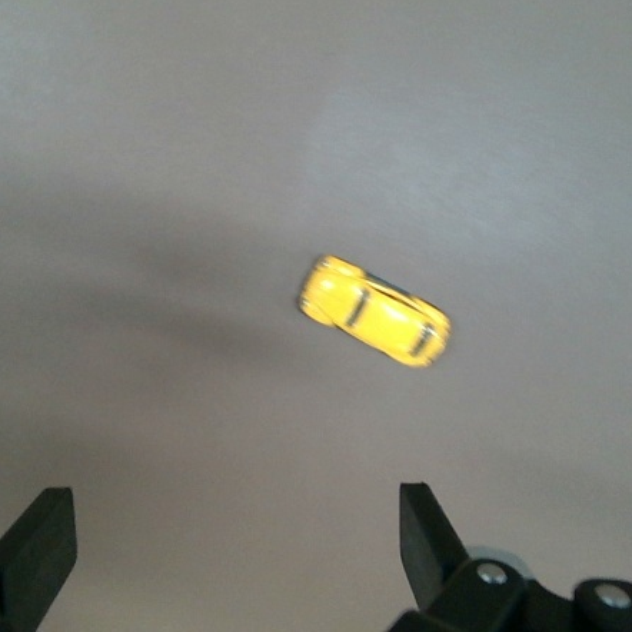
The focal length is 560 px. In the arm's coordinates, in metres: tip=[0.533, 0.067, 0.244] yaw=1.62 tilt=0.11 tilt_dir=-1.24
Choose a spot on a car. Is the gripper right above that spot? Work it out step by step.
Car: pixel (343, 296)
Going straight down, the gripper lands at: (291, 322)
Offset right in the picture ≈ 0.037 m
Offset up in the picture ≈ 0.023 m
Picture right, in the arm's axes = (cos(yaw), sin(yaw)) = (cos(1.62), sin(1.62)) = (-0.049, 0.999)
Picture up, in the arm's axes = (-sin(yaw), cos(yaw)) = (-0.999, -0.049)
Move = offset right * picture right + offset up * picture up = 0.037 * (-0.049, 0.999) + 0.023 * (-0.999, -0.049) = (-0.025, 0.036) m
New position = tip + move = (0.533, 0.067) + (-0.025, 0.036) = (0.508, 0.103) m
Length of the move = sqrt((-0.025)^2 + 0.036^2) = 0.044 m
Lined up (within 0.02 m)? 0.044 >= 0.02, so no
